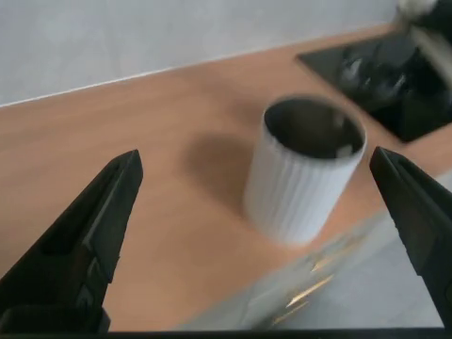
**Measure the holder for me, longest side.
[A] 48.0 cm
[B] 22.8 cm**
[B]

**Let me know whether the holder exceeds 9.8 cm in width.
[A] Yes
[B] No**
[A]

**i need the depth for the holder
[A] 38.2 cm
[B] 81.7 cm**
[A]

